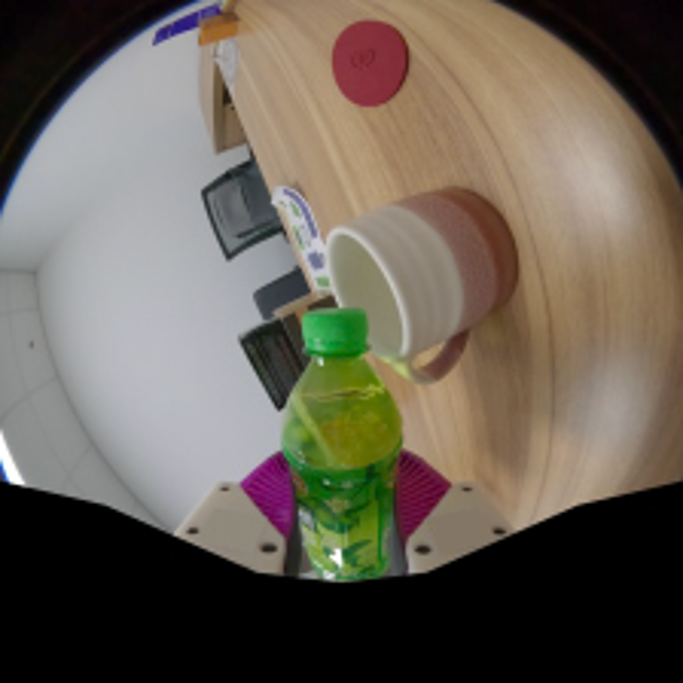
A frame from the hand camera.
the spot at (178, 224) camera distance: 50.0 in.
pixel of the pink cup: (422, 269)
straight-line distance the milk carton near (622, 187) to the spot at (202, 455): Milk carton not found.
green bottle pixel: (339, 446)
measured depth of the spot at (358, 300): 6.3 in.
